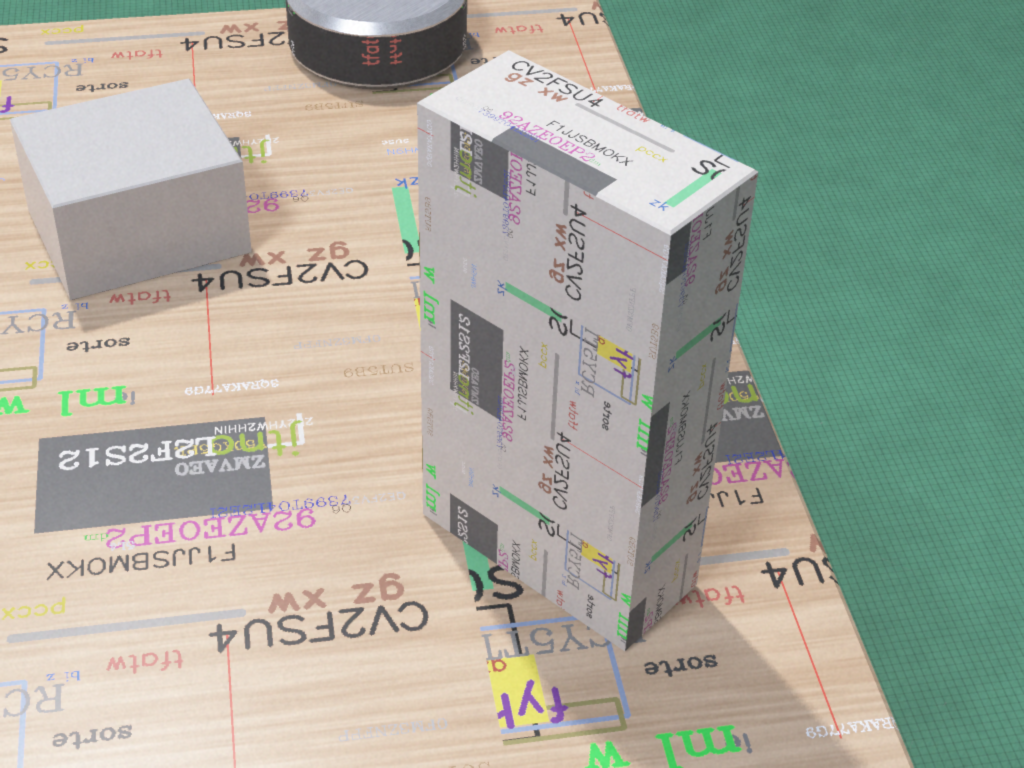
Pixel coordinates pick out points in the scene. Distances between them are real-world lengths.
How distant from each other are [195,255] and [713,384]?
0.871ft

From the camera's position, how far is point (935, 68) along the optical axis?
8.148 ft

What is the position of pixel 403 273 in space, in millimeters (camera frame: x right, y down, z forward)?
(-44, -45, 684)

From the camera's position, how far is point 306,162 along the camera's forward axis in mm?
740

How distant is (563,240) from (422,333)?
0.084m

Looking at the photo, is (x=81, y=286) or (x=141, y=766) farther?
(x=81, y=286)

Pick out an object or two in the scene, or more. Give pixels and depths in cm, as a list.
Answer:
- box (574,336): 47.8 cm

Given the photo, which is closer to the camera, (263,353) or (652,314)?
(652,314)

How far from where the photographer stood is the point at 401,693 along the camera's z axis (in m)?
0.528

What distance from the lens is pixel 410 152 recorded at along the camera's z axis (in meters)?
0.747

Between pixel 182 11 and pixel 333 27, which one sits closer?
pixel 333 27

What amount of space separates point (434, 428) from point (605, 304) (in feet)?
0.359

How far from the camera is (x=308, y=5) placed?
2.529ft

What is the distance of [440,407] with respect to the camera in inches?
21.37

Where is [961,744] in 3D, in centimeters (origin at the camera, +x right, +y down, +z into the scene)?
(42.2, 33.8, 158.9)

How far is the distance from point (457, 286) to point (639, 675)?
13.7cm

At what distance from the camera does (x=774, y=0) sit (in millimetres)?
2620

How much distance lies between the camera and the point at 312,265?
68.6cm
